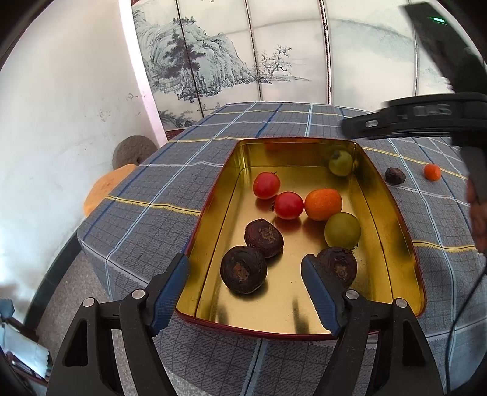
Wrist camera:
Query: Suppose a depth sensor read the red tomato-like fruit at (266, 185) as exactly as far away as the green round fruit at (342, 228), and the reading for the green round fruit at (342, 228) was accurate. Was the reading for the red tomato-like fruit at (266, 185) too high or too low?
Result: too low
Query: Would it be a mistake to say the green round fruit at (342, 228) is farther from the camera than the red tomato-like fruit at (266, 185)?
Result: yes
Query: If a robot asked for the leftmost of the green round fruit at (342, 228) and the red tomato-like fruit at (266, 185) picked the green round fruit at (342, 228), did it make a mistake?
Result: yes
Query: After rotating the image 180 degrees, does the red tomato-like fruit at (266, 185) appear to the left of the green round fruit at (342, 228)?
Result: no
